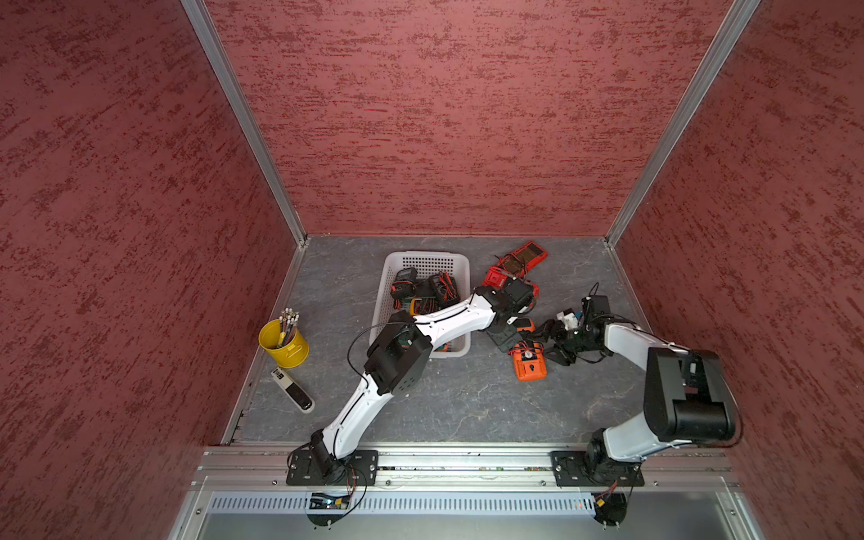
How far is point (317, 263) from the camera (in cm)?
115.8
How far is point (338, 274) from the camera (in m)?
1.133
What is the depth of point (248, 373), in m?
0.949
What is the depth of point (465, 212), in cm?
118.3
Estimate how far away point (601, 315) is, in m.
0.768
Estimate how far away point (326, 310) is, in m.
1.025
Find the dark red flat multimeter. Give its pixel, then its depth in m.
(524, 258), 1.128 m
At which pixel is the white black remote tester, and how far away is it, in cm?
(287, 384), 83.1 cm
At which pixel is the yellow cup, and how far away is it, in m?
(292, 354), 0.858 m
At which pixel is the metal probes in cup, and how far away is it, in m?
(289, 318), 0.809 m
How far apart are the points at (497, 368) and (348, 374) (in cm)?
41.4
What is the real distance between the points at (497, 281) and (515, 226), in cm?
30.3
